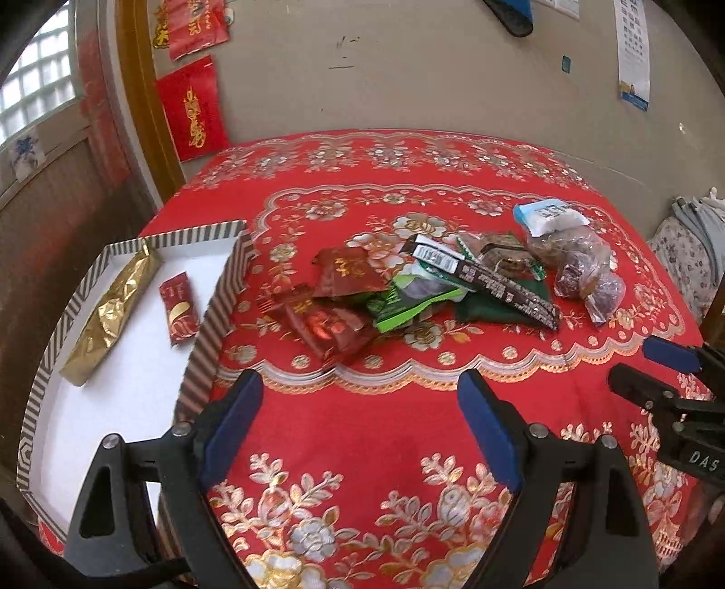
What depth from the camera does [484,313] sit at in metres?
0.199

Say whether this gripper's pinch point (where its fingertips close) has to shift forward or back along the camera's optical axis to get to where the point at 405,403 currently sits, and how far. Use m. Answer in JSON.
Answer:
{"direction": "forward", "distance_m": 0.035}

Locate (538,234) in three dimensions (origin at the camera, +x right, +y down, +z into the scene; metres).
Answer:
(0.155, -0.056, 0.200)

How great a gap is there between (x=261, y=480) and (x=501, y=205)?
15.23 inches

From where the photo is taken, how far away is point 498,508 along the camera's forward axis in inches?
4.48

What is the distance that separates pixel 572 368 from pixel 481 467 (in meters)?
0.112

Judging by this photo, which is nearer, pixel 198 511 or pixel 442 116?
pixel 198 511

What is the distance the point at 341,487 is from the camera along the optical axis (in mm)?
131

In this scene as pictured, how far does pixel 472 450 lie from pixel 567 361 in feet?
0.362

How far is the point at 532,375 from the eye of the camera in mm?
170

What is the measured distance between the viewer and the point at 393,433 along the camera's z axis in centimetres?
15.3

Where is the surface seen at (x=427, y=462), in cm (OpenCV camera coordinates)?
(4.0, 9.6, 14.0)

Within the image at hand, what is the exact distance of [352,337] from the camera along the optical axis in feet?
0.586

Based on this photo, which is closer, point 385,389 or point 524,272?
point 385,389

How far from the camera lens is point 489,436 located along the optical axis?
77mm

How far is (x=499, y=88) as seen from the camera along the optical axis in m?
0.446

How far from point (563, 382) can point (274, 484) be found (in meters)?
0.211

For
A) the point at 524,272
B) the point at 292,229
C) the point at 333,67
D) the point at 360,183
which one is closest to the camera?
the point at 524,272

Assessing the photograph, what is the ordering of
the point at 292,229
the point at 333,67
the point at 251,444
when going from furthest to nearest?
1. the point at 333,67
2. the point at 292,229
3. the point at 251,444

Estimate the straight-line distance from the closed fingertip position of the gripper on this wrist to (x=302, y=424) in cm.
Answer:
6.1

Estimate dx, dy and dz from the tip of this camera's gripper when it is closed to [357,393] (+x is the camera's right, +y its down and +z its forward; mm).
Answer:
(-1, 25, 40)

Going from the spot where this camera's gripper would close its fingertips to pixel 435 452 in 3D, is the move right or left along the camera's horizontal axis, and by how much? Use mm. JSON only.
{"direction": "right", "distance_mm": 45}

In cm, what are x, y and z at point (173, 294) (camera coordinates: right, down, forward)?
(-17.1, -0.4, 21.5)

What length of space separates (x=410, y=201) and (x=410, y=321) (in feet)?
0.639

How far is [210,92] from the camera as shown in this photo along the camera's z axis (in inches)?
17.30

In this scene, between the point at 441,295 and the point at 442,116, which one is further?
the point at 442,116

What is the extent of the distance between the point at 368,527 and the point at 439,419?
80mm
